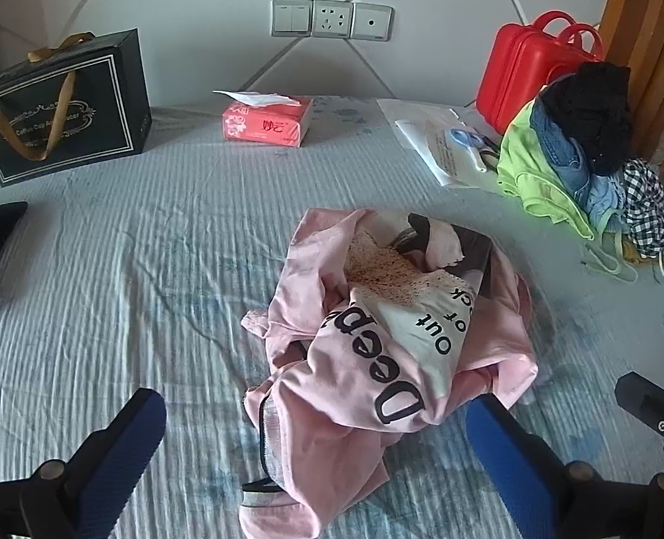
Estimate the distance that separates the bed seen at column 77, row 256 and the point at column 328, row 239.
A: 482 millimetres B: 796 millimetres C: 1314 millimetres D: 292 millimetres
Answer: D
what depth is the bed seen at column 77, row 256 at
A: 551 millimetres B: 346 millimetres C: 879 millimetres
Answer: B
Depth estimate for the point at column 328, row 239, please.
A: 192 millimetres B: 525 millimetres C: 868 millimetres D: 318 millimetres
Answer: D
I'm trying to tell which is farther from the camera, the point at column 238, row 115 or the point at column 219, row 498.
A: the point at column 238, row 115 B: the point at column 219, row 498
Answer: A
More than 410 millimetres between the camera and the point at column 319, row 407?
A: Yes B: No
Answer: B
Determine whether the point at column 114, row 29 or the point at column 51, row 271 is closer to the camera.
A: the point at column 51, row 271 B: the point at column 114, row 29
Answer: A
